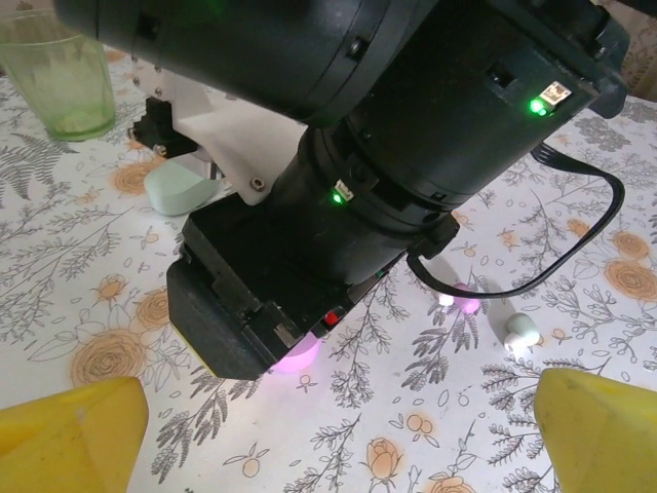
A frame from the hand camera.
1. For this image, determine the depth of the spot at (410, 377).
roughly 23.3 cm
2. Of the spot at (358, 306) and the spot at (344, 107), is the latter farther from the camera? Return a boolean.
false
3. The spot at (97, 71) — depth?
roughly 34.6 cm
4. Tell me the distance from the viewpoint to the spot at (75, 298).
roughly 25.6 cm
